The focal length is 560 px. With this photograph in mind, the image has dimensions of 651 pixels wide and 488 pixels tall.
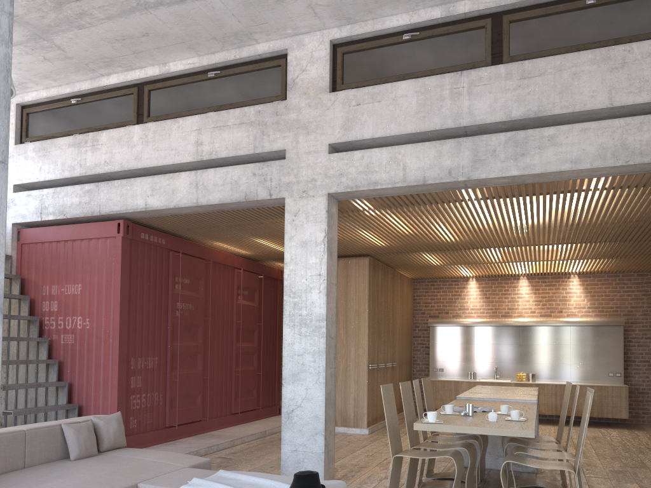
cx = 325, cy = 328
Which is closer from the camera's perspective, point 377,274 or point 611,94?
point 611,94

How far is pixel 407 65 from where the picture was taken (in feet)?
19.8

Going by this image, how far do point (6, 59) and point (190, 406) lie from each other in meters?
7.79

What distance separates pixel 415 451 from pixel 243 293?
5.84m

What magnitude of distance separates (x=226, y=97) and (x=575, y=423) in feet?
31.4

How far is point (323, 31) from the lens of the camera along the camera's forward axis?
20.7 feet

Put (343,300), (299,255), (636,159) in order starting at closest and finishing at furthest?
(636,159), (299,255), (343,300)

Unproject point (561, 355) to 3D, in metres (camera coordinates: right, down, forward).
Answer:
(5.14, 0.60, 12.14)

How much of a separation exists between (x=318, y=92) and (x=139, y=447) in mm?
5168

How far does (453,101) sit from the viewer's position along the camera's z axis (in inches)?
226

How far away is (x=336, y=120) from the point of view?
6.20 metres

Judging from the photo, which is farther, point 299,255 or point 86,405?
point 86,405

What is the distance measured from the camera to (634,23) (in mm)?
5250

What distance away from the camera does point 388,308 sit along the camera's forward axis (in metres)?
11.5

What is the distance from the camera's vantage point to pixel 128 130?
727 centimetres

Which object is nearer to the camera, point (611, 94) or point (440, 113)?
point (611, 94)

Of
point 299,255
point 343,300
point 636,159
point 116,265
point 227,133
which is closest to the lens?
point 636,159

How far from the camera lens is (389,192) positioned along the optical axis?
20.1 ft

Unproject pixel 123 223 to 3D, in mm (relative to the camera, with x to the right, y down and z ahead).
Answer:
(-2676, -1375, 7367)

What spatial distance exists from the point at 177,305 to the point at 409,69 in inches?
184

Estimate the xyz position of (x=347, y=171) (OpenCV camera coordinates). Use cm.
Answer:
(24, -172, 613)

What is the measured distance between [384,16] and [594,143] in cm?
262

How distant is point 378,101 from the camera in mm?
6030
